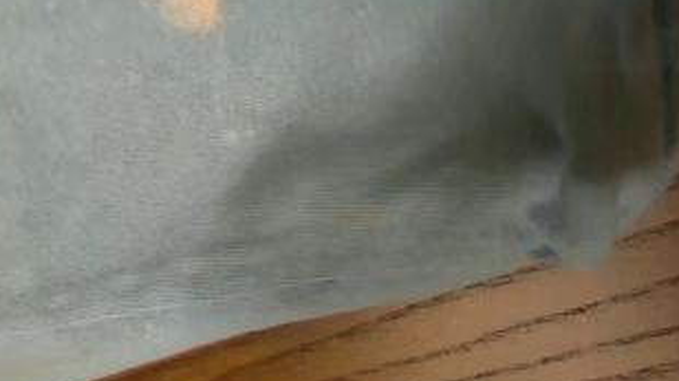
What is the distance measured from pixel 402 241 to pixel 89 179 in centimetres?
7.7

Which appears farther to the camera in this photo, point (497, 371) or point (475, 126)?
point (497, 371)

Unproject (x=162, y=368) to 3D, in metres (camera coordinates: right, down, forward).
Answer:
(-0.050, 0.050, 0.196)

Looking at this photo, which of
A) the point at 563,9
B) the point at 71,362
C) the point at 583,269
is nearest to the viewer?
the point at 563,9

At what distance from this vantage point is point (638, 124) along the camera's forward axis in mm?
141

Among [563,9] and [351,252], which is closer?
[563,9]

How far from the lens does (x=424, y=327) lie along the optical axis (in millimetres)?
171

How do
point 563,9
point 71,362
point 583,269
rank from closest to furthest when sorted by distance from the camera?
1. point 563,9
2. point 583,269
3. point 71,362

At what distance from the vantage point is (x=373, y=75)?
0.482 ft

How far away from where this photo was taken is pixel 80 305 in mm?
177

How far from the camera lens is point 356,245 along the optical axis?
16.2 cm

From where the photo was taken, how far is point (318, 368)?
0.183 metres

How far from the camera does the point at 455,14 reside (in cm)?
13.9

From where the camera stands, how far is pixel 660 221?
14.9 centimetres

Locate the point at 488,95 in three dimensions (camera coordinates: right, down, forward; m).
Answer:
(0.028, -0.018, 0.144)

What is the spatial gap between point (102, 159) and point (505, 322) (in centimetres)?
10.0

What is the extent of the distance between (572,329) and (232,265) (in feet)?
0.245

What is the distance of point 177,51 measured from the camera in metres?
0.154

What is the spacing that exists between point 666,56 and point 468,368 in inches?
3.13

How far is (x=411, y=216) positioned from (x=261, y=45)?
1.91 inches

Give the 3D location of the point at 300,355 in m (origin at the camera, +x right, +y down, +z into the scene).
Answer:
(-0.010, 0.042, 0.183)

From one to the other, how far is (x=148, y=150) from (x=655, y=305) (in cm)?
11.3
